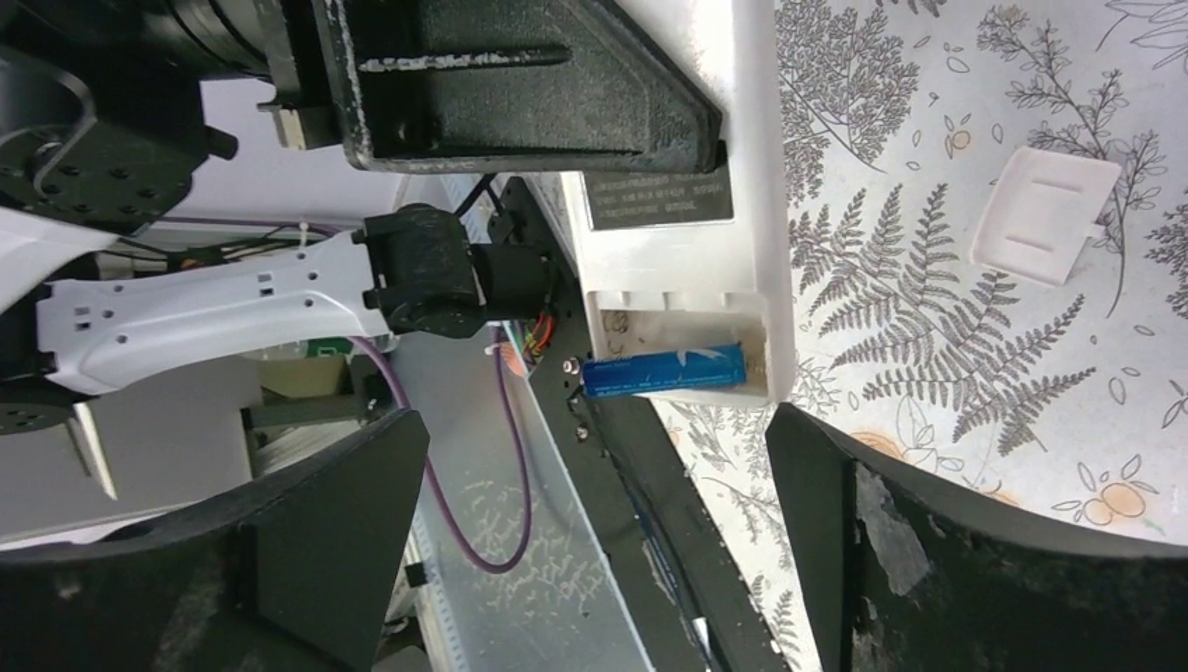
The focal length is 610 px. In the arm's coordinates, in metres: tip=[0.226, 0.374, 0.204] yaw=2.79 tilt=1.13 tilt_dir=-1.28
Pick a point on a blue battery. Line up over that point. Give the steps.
Blue battery: pixel (706, 367)
Going straight down, the gripper lands at: (944, 364)
Error right in the image ≈ 0.016 m (measured in the arm's xy plane; from this camera angle, the point appears left of the landing spot)
Error up in the image ≈ 0.012 m
Image right, in the arm's axes = (cos(yaw), sin(yaw)) = (cos(2.79), sin(2.79)) = (-0.939, 0.344)
Image up, in the arm's axes = (-sin(yaw), cos(yaw)) = (-0.344, -0.939)
Move = error right * image right + error up * image up = 0.016 * (-0.939, 0.344) + 0.012 * (-0.344, -0.939) = (-0.019, -0.006) m
Goal = tip + move = (0.226, 0.374) + (-0.019, -0.006) = (0.207, 0.368) m
Length of the move = sqrt((-0.019)^2 + (-0.006)^2) = 0.01992 m
Already lined up (within 0.02 m)? 0.01992 < 0.02, so yes
